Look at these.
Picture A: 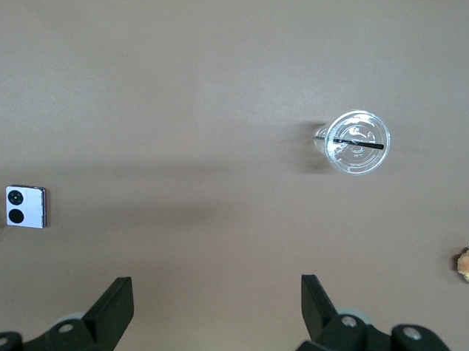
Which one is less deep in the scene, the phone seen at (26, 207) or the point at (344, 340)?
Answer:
The point at (344, 340).
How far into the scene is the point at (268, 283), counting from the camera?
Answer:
61.9 centimetres.
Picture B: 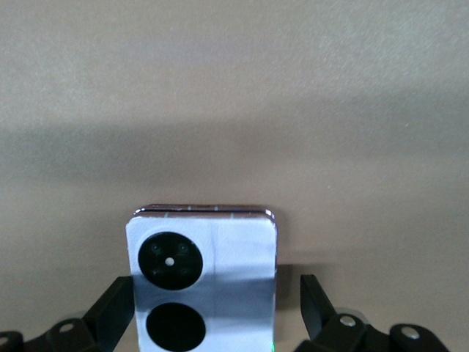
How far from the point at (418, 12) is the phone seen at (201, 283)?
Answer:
15.9 centimetres.
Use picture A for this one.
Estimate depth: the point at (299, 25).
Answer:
53.2 centimetres.
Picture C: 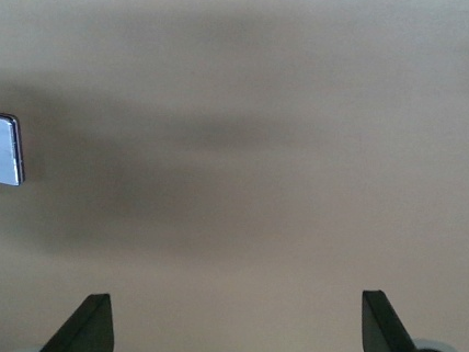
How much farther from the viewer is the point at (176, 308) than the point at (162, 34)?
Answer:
15.3 centimetres.
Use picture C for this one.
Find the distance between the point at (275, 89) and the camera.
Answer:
42.4 centimetres.
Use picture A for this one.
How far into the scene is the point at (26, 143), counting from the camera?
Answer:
58.3 centimetres.
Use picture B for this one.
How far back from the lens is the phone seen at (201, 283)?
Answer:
14.1 centimetres.
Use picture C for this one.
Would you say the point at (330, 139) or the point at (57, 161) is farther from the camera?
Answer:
The point at (57, 161).
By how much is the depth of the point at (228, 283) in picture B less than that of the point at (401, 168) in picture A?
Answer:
42.9 centimetres.
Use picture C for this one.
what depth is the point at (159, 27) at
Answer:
42.3 centimetres.
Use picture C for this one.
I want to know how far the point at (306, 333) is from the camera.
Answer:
55.0 centimetres.
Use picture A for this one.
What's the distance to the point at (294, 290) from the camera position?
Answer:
62.0 centimetres.
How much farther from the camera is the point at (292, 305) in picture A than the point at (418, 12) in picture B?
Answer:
50.3 centimetres.
